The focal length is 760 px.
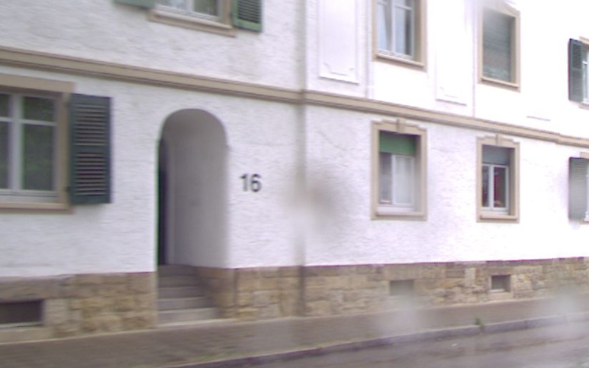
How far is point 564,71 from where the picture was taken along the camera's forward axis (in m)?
18.6

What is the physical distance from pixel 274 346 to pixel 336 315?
3.11 m

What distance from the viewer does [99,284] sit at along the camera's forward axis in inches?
453

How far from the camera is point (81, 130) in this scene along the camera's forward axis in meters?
11.4

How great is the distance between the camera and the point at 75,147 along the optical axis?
11343 millimetres

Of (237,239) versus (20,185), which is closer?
(20,185)

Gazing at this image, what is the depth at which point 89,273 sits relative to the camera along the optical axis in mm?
11411

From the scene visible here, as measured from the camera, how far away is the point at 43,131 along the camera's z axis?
1192 centimetres

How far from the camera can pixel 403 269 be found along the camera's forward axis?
14678 millimetres

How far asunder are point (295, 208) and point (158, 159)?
9.58 feet

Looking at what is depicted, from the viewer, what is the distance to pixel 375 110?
1444 cm

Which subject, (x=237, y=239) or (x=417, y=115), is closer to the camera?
(x=237, y=239)

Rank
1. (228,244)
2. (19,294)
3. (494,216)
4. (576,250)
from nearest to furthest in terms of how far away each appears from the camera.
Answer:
(19,294), (228,244), (494,216), (576,250)

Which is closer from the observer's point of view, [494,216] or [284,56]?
[284,56]

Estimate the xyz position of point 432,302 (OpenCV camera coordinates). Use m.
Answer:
(2.83, 2.32, 15.13)

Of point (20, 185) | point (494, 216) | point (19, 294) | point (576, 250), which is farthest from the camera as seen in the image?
point (576, 250)

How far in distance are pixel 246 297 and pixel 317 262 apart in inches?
59.2

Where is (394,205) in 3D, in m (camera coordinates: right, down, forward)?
(2.01, 0.42, 14.94)

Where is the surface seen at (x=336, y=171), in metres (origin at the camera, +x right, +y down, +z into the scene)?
(0.79, -0.22, 13.91)

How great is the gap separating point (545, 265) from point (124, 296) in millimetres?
10309

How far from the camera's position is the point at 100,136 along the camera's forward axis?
38.0 feet

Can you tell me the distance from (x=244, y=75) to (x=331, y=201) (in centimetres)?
266

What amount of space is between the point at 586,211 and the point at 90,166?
503 inches
